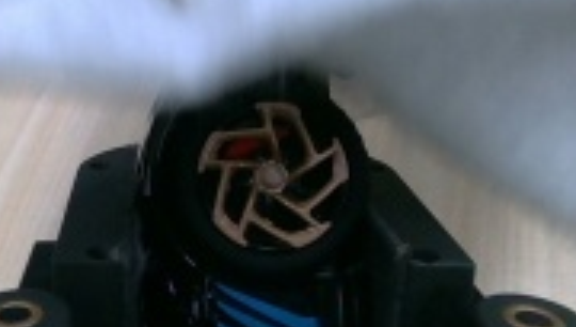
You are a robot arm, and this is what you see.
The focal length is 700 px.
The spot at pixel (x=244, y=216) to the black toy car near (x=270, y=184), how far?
5mm
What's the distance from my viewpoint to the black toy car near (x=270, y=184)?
Roughly 85mm.
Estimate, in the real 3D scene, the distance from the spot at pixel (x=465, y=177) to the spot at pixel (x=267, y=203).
Close to 120mm.
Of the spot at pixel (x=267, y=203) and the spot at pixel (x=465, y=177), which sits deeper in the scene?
The spot at pixel (x=465, y=177), by depth.
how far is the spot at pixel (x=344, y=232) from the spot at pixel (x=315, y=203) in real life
Straight line: 5mm.
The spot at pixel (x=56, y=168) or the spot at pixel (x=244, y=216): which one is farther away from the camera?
The spot at pixel (x=56, y=168) lies farther out.
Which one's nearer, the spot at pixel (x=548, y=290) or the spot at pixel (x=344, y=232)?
It's the spot at pixel (x=344, y=232).
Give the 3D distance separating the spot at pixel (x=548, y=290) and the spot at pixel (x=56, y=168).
That's roughly 134mm.
